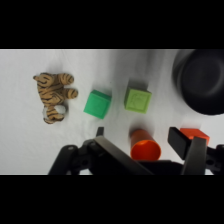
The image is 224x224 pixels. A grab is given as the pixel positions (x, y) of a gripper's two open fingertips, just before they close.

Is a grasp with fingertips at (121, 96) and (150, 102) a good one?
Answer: Yes

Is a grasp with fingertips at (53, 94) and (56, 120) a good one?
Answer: No

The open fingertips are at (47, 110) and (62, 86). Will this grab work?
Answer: No

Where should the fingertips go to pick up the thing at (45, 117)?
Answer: [[39, 97], [69, 99]]

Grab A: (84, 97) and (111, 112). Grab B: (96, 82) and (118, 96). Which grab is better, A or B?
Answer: A

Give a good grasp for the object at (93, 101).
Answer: [[85, 98], [112, 109]]

